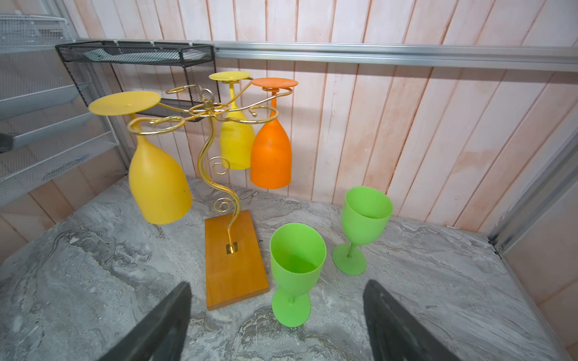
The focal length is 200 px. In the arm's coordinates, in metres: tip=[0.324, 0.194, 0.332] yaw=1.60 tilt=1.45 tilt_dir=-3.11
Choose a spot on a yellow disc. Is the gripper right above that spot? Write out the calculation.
Yellow disc: at (123, 103)
Where the gripper would land: below the picture
Error right in the picture ≈ -0.192 m
Error up in the picture ≈ 0.202 m
Picture right, in the arm's axes = (cos(yaw), sin(yaw)) = (cos(1.60), sin(1.60)) = (-0.029, 1.000)
Picture up, in the arm's axes = (-sin(yaw), cos(yaw)) = (-1.000, -0.029)
Move = error right × picture right + error up × picture up = -0.192 × (-0.029, 1.000) + 0.202 × (-1.000, -0.029) = (-0.196, -0.198) m
New position = tip + move = (0.324, 0.194) + (-0.196, -0.198) = (0.128, -0.004) m
Distance to move = √((-0.196)² + (-0.198)²) = 0.279 m
Lined up (within 0.02 m)? 0.279 ≥ 0.02, so no
